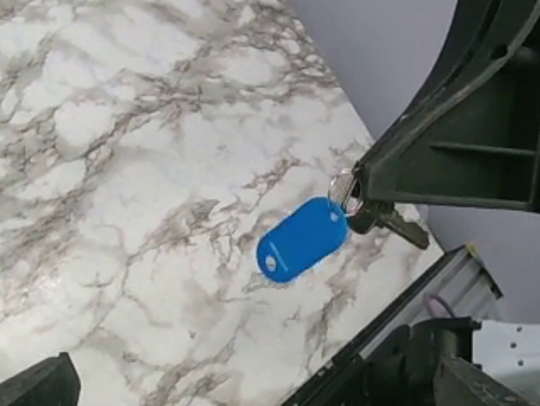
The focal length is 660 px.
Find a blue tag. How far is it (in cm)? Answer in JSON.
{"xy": [300, 243], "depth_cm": 26.3}
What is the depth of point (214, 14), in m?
0.787
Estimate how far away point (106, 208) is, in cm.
61.3
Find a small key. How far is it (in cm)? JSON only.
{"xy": [392, 226], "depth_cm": 27.4}
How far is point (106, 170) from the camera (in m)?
0.626
